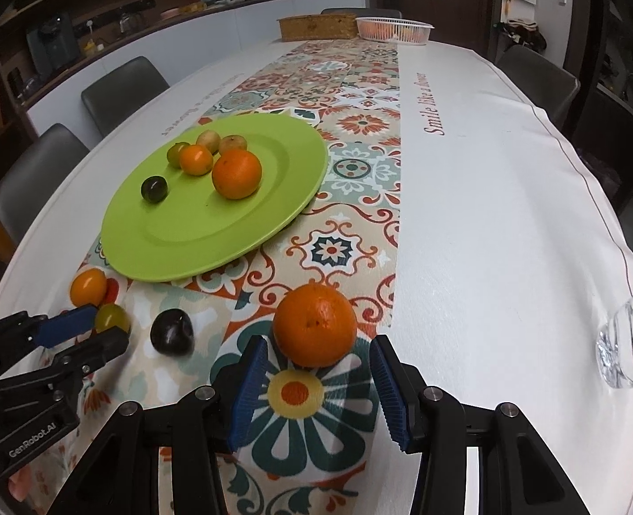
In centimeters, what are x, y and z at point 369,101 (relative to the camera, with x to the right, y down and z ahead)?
(7.0, -20.6, 31.3)

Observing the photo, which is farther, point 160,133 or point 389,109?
point 160,133

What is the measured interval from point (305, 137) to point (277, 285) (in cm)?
14.1

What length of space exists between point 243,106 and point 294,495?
0.43 meters

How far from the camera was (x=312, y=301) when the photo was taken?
0.12 m

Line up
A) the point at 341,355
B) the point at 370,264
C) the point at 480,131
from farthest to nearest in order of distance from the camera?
the point at 480,131, the point at 370,264, the point at 341,355

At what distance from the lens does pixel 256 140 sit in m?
0.25

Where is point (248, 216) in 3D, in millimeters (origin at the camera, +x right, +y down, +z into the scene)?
(-48, -29, 186)

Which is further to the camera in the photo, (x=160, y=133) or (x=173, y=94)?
(x=173, y=94)

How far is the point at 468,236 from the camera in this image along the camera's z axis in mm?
173

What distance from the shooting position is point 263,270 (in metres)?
0.17

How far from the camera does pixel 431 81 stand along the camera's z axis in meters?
0.37

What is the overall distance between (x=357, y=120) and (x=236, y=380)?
289mm

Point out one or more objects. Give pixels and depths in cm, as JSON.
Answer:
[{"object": "orange", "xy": [315, 325], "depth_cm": 11.4}]

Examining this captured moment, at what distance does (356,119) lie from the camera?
0.28 meters

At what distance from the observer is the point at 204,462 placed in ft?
0.15

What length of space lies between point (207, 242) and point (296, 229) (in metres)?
0.06

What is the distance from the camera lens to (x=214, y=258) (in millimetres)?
156
